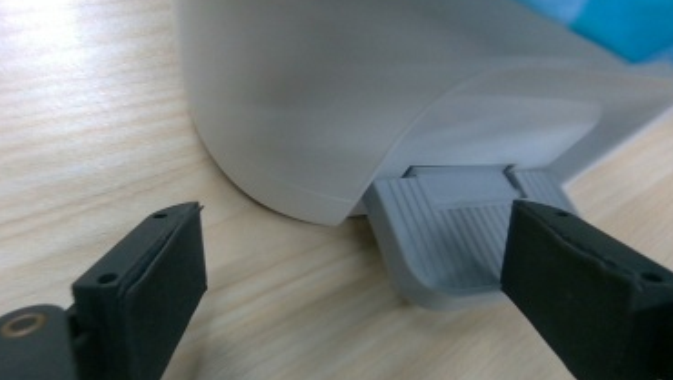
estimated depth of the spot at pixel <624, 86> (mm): 101
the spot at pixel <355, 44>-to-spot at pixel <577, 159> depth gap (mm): 44
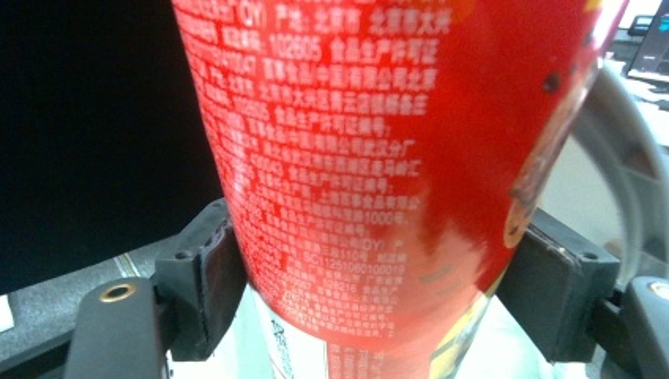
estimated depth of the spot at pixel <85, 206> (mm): 1058
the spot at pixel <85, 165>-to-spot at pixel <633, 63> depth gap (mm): 386
